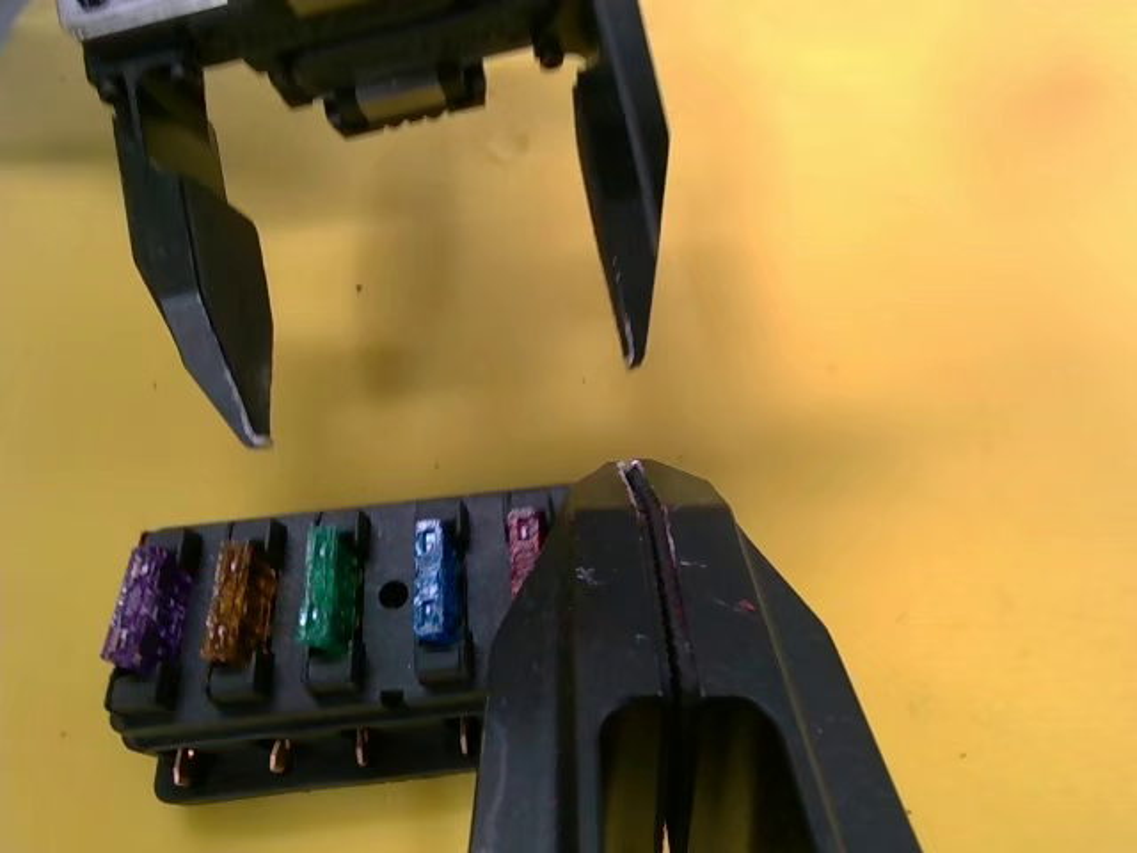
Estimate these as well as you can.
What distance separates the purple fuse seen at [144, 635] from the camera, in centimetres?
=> 11.2
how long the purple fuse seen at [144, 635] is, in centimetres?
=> 2.0
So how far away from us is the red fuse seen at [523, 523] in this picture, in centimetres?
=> 12.3
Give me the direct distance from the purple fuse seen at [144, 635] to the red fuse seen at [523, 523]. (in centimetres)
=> 6.4
